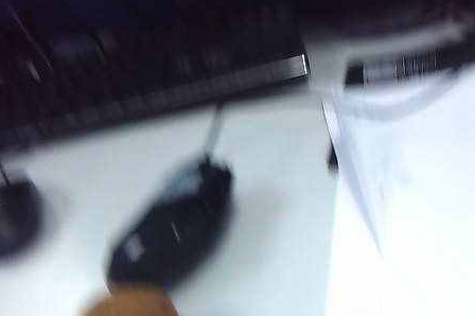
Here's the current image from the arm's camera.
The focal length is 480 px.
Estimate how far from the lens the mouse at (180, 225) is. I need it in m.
about 0.289 metres

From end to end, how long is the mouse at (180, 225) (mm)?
about 101 millimetres

